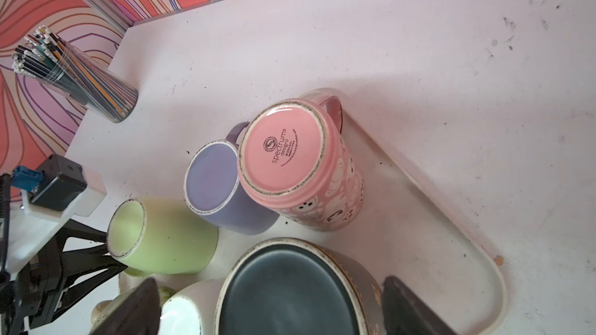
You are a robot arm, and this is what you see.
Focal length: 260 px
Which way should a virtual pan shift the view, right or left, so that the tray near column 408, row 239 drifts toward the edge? left
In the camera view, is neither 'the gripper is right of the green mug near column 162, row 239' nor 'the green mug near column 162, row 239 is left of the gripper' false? yes
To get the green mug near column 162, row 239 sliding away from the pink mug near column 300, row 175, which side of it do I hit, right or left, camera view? right
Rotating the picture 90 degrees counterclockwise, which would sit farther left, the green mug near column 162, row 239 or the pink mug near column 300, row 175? the pink mug
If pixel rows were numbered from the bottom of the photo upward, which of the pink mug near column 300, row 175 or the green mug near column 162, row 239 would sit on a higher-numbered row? the pink mug
